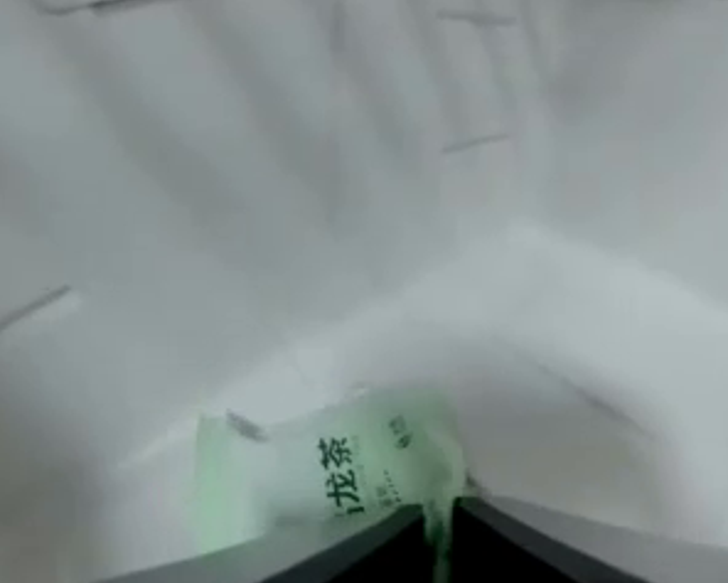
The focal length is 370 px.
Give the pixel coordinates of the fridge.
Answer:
(652, 316)

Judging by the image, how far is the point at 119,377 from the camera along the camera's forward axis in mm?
242

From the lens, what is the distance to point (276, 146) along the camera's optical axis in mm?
229

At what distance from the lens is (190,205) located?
22.4cm

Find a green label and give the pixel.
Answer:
(323,468)

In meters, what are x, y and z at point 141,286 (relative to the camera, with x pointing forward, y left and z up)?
(0.229, 0.143, 0.005)

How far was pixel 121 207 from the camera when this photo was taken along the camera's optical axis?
0.209 metres

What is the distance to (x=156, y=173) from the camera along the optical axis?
210 mm

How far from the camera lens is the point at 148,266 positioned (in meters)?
0.227

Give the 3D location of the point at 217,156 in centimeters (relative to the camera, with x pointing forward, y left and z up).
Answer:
(21.9, 9.0, 8.2)

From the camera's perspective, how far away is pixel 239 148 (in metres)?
0.223

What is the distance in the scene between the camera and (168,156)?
0.686 feet
